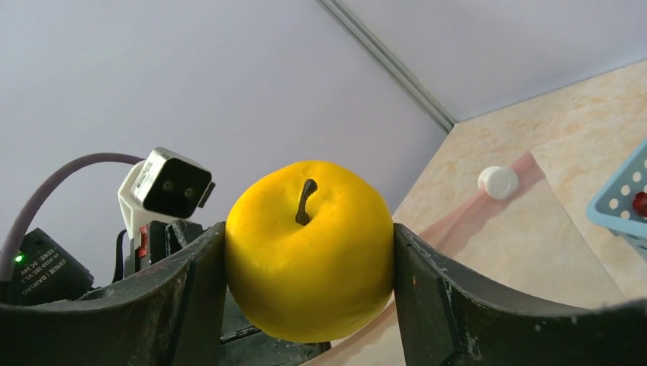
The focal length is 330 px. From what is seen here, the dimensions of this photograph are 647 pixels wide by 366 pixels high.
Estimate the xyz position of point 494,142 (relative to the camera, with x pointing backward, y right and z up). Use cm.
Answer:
(-61.9, 32.3, 8.0)

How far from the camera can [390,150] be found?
0.83 meters

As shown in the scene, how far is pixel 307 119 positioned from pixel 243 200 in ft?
2.14

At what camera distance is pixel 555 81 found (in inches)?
23.50

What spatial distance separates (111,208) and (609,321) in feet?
2.42

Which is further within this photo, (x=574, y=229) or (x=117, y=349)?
(x=574, y=229)

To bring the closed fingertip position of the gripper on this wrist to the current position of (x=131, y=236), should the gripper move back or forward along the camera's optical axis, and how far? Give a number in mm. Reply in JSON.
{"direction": "forward", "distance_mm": 58}

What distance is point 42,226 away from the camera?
0.59m

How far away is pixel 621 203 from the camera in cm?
27.1

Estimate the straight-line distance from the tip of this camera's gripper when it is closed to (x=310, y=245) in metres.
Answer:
0.04

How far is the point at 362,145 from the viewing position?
0.80m

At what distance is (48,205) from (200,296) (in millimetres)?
673

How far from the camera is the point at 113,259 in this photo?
0.63 metres

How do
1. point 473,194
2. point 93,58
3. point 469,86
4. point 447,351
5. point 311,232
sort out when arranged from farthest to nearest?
point 469,86, point 93,58, point 473,194, point 311,232, point 447,351

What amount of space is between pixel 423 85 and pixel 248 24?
444mm

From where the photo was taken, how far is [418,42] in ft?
2.40

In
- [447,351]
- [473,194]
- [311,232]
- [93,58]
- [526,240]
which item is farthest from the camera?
[93,58]

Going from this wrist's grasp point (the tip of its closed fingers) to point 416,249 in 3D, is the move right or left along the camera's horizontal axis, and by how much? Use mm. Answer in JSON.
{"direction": "right", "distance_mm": 36}

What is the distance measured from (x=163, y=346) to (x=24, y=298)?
18.2 cm

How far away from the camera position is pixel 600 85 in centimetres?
49.6

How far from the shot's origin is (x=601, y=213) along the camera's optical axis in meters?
0.26

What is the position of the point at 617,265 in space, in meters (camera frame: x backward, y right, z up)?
(-0.305, 0.275, -0.075)

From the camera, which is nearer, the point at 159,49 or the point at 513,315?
the point at 513,315

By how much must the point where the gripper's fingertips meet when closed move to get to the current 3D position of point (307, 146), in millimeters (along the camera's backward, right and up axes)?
(-613, -33, 111)

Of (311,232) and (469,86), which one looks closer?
(311,232)

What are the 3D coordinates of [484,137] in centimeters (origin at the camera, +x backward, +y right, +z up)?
(-66.6, 32.5, 9.7)

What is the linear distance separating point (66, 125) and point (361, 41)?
653 mm
